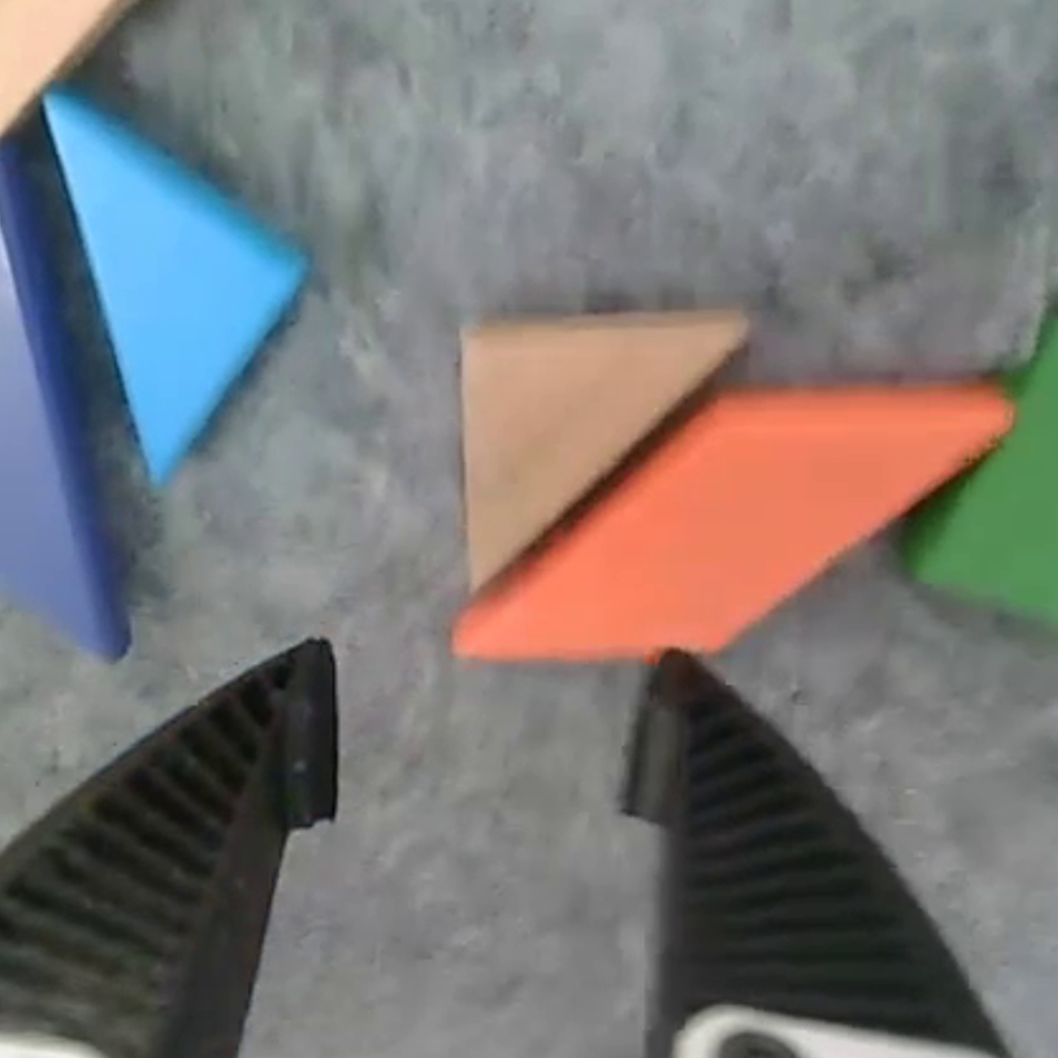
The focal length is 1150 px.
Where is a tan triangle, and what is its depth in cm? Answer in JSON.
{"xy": [567, 414], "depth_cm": 14.2}
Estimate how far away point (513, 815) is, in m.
0.176
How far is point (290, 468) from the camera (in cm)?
15.4
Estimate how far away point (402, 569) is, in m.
0.159
